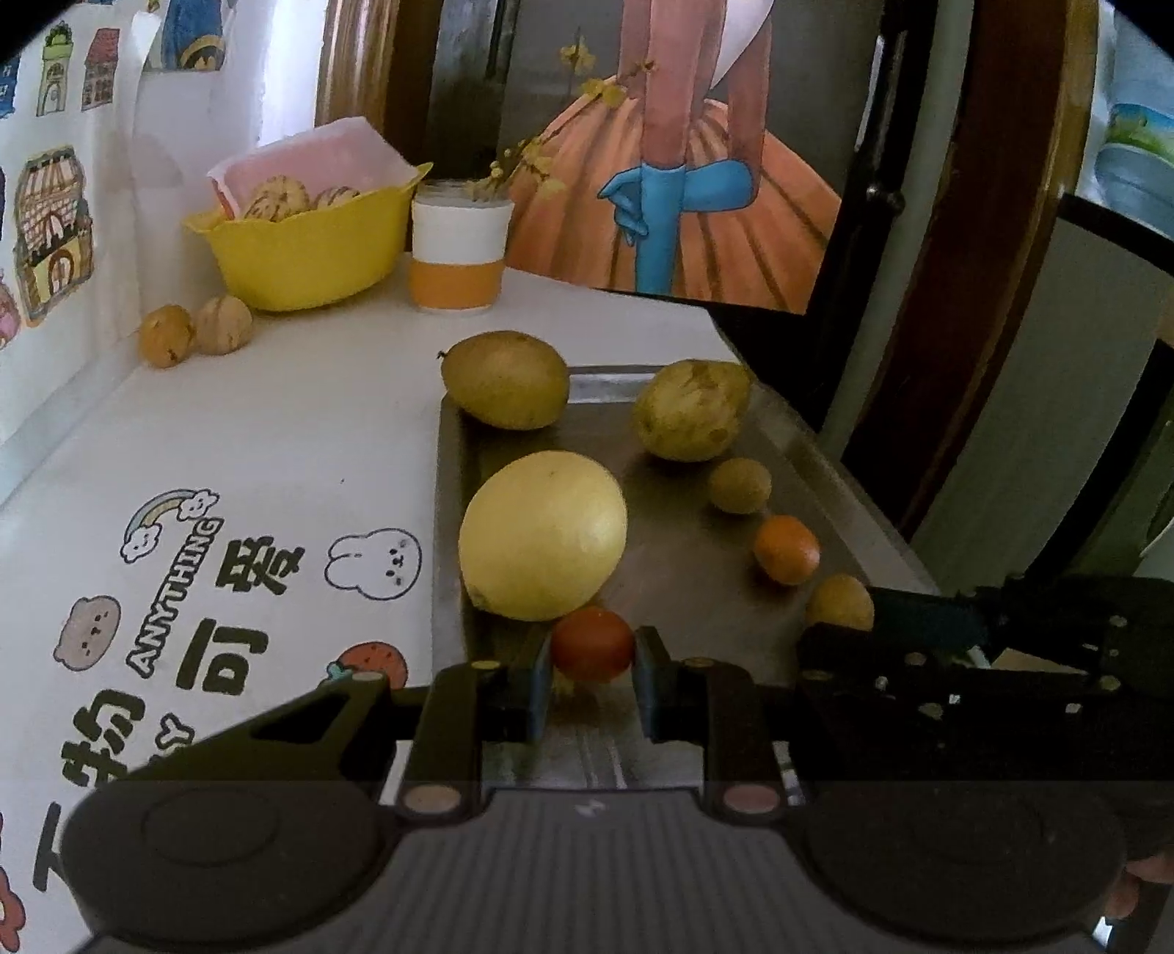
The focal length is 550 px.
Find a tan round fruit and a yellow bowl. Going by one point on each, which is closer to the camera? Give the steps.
Tan round fruit: pixel (544, 528), depth ≈ 16.9 cm
Yellow bowl: pixel (320, 256), depth ≈ 33.8 cm
Depths: 16.9 < 33.8
Answer: tan round fruit
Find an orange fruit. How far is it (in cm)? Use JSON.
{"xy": [784, 544], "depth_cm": 20.8}
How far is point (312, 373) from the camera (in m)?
0.31
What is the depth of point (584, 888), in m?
0.04
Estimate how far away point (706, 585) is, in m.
0.22
